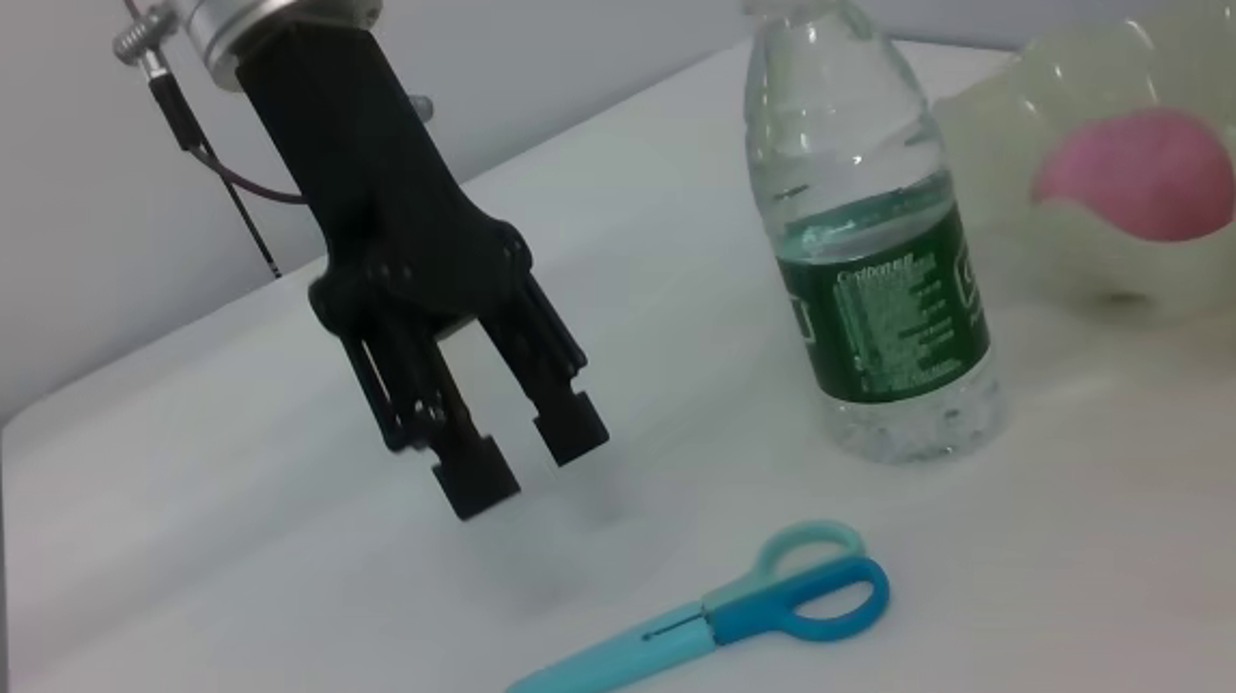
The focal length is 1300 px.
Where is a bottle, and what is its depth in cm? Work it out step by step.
Pixel: (845, 143)
Opposite edges: (761, 213), (947, 167)
Size in the image = √((947 − 761)² + (213 − 167)²) = 192 px
Physical size ≈ 5.8 cm
Depth = focal length × physical size ÷ size in the image = 1300 × 5.8 ÷ 192 = 39.3 cm
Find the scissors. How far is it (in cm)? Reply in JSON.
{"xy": [763, 601], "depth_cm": 39.7}
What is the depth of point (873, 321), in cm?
41.2
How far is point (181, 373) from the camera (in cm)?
79.1
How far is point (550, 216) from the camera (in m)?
0.792
